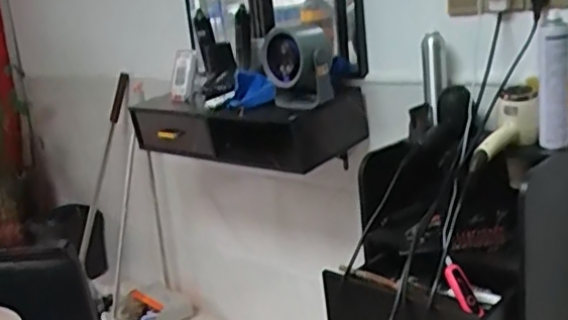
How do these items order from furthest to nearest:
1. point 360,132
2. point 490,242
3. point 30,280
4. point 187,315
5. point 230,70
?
point 187,315 > point 230,70 > point 360,132 > point 30,280 > point 490,242

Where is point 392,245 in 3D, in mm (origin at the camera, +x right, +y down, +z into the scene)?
(223, 176, 1258)

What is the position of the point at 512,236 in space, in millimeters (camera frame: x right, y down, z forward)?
(406, 136, 1092)

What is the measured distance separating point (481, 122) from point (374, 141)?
40.2 cm

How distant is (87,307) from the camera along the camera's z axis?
4.516 ft

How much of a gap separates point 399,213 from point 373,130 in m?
0.338

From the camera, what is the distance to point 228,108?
1.532 metres

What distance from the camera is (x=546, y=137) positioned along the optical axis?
1.125m

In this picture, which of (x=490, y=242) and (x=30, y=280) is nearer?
(x=490, y=242)

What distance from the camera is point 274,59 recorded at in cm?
143.0

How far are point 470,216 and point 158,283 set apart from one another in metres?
1.492

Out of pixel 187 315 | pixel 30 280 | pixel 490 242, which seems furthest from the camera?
pixel 187 315

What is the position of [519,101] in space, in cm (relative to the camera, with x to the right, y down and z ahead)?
(44.1, -11.0, 114.9)

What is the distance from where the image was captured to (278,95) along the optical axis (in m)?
1.496

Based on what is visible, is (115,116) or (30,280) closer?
(30,280)

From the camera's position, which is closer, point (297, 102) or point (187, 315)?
point (297, 102)

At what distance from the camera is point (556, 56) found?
3.553 feet

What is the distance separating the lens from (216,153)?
1.651 m

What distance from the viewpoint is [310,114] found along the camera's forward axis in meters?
1.403

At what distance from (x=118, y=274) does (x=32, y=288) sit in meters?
1.096

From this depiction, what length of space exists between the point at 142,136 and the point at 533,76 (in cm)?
104.6

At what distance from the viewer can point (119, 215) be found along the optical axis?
2358mm

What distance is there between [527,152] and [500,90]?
12.9 centimetres
